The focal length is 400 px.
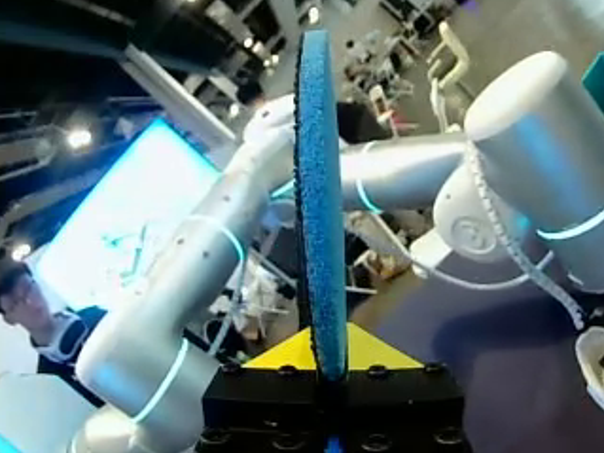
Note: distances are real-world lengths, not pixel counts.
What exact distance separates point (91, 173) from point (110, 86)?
66.66 inches

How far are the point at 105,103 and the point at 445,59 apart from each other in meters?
6.295

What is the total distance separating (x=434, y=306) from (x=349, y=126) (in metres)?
2.302

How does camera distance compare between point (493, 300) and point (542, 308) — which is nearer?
point (542, 308)

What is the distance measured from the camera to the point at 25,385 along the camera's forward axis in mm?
466

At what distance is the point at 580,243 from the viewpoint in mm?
241

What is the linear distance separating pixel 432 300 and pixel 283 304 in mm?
3551

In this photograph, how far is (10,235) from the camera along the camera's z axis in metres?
6.242

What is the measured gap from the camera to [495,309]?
0.721m

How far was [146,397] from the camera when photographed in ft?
1.206

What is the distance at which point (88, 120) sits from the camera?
6.435 meters

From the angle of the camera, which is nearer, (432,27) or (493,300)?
(493,300)

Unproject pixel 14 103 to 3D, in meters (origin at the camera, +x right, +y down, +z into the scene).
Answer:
(-4.555, -1.729, 4.821)

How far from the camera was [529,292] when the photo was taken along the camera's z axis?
66.5 cm

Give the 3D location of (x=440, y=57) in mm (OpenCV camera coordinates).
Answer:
(1158, -1408, 2998)

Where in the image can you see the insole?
(320, 188)

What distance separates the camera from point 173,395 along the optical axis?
373 millimetres

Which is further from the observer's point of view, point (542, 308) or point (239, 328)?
point (239, 328)
